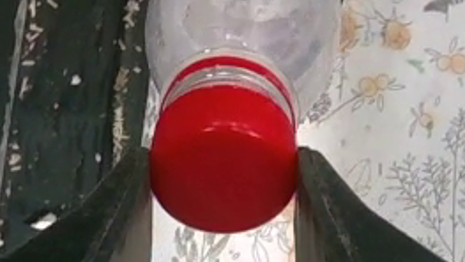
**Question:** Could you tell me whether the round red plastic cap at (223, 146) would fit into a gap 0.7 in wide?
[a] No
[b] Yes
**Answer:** [a]

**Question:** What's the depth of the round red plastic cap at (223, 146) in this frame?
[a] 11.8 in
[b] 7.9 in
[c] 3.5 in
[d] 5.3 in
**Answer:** [d]

